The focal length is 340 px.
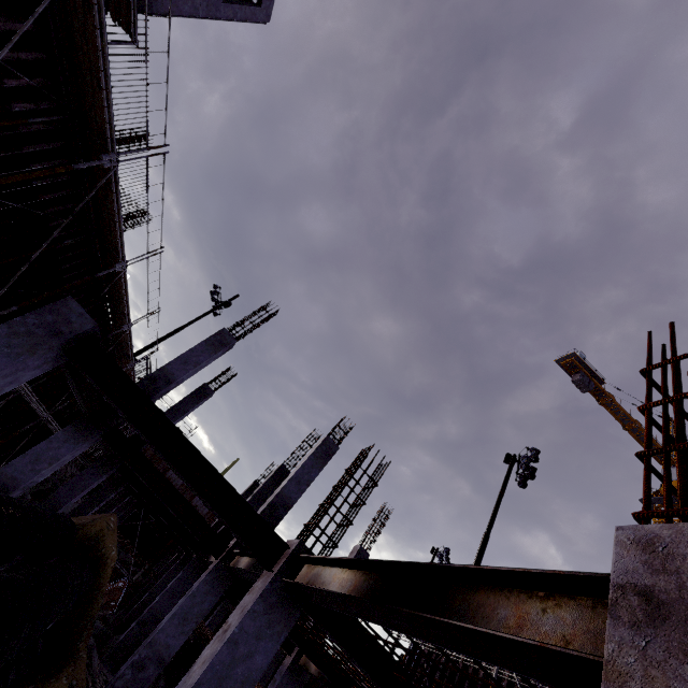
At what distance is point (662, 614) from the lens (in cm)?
125

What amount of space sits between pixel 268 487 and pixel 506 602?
45.8 feet

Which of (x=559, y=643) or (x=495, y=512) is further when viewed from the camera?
(x=495, y=512)

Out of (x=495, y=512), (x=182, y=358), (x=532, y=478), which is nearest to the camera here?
(x=182, y=358)

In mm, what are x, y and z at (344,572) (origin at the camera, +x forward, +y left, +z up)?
(3883, -6, -2578)

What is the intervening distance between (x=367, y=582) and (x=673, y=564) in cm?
274

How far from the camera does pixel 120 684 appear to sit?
696 cm

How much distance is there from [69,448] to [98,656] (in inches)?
406

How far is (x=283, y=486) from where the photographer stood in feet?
33.1

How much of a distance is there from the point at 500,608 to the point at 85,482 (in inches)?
570

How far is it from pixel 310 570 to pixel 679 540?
4360 millimetres

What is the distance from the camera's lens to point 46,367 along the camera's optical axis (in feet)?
16.5

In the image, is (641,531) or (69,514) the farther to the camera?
(69,514)

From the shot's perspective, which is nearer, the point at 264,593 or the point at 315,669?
the point at 264,593

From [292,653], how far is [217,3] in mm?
25334

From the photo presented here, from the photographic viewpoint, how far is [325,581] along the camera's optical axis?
4.07 meters

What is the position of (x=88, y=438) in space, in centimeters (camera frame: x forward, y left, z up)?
(857, 636, -234)

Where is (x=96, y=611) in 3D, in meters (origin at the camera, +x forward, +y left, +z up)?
(7.87, 5.67, -6.11)

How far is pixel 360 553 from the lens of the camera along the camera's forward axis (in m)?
15.0

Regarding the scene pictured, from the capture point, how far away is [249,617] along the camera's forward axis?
14.4ft

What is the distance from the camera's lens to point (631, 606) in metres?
1.34

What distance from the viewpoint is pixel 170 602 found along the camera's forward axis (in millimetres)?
11586

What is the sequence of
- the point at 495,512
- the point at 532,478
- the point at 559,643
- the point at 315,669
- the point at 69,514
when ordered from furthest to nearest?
the point at 532,478
the point at 495,512
the point at 69,514
the point at 315,669
the point at 559,643
